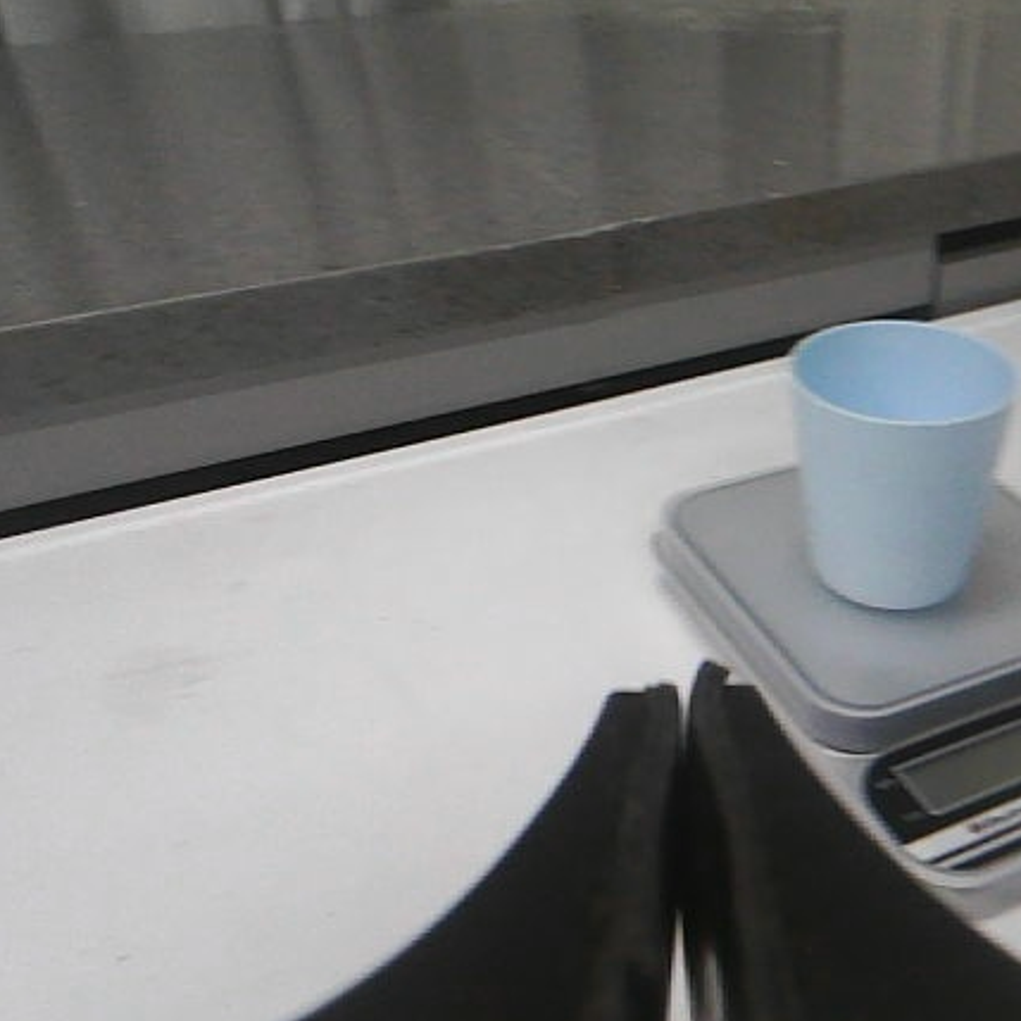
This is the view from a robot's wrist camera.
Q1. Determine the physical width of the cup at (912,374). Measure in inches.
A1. Approximately 2.5 inches.

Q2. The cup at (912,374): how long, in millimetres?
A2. Around 103 millimetres long.

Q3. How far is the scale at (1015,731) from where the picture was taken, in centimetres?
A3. The camera is 38.6 centimetres from the scale at (1015,731).

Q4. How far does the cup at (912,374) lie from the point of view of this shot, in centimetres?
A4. Roughly 42.8 centimetres.

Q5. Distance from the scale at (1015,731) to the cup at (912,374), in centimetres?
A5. 13.2 centimetres

